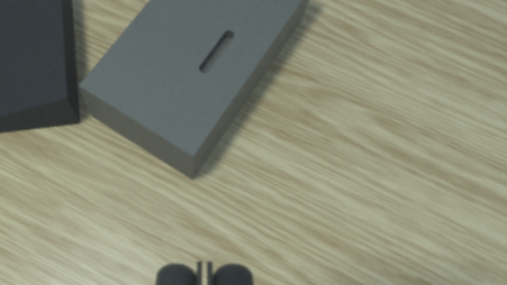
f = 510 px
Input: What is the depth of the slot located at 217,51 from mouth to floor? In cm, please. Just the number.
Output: 0.9
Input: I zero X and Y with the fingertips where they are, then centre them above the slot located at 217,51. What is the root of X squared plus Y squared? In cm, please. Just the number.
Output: 15.5
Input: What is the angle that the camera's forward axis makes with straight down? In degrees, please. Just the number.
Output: 22
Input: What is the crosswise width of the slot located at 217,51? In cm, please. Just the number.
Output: 0.7
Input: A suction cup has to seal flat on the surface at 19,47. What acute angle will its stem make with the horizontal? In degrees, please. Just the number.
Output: 72
